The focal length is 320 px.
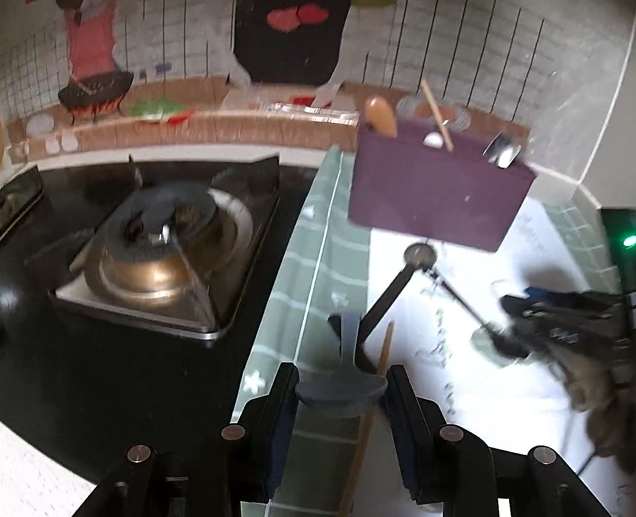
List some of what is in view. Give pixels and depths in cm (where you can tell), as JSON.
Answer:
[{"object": "grey-blue silicone spoon", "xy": [340, 392]}, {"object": "wooden chopstick", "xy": [355, 462], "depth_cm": 16.2}, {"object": "gas stove", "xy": [158, 260], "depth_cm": 24.0}]

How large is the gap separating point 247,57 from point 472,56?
32.8 cm

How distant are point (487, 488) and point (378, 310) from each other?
0.211 meters

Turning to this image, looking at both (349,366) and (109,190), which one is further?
(109,190)

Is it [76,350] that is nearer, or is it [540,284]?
[76,350]

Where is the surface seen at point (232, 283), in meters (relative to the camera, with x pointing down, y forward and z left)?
(0.019, 0.251, 0.069)

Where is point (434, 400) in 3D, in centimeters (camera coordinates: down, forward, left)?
(9.8, 19.6, -8.1)

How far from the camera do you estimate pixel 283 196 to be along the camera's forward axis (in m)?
0.361

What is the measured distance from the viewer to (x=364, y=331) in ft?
0.786

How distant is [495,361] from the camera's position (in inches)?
8.67

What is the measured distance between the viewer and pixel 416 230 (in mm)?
325

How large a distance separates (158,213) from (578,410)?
41.9cm

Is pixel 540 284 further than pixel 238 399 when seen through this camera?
Yes

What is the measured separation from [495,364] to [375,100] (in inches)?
11.25

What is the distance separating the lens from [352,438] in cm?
17.4

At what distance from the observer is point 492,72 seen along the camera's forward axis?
361 millimetres

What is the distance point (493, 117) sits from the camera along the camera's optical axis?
407 millimetres

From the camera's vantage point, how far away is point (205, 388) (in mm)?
188
